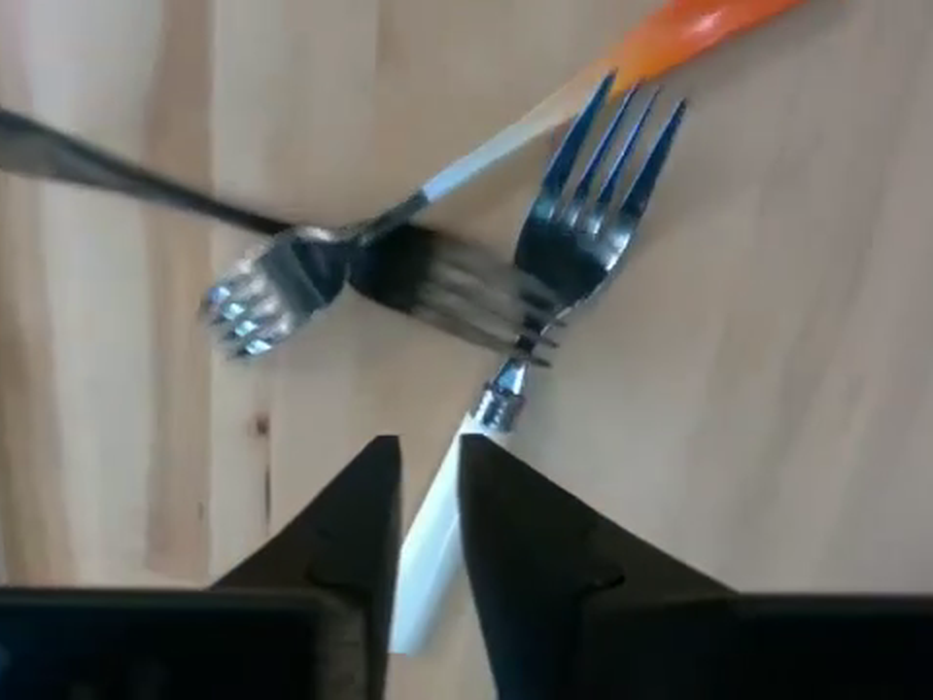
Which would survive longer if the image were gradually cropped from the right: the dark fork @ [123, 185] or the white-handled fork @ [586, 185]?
the dark fork
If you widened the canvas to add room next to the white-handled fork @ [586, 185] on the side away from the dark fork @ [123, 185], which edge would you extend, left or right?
right
